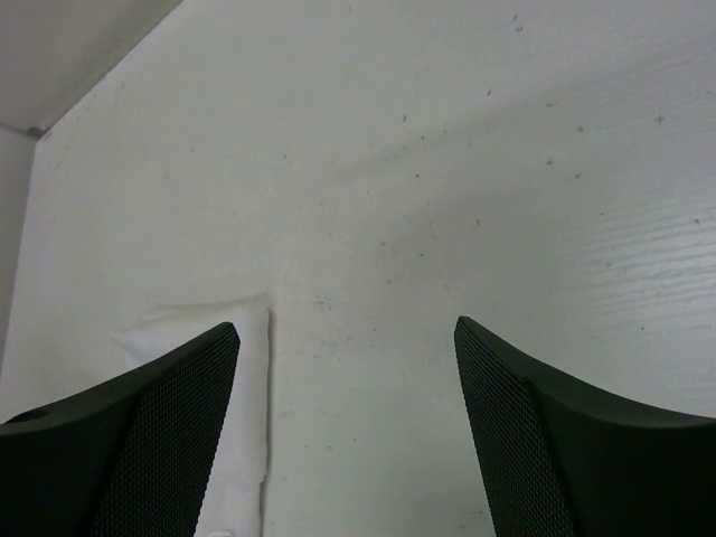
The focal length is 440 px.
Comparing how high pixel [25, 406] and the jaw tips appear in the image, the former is lower.
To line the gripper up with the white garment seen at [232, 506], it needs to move 8.0 centimeters to the left.
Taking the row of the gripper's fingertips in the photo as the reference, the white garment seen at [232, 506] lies below it.
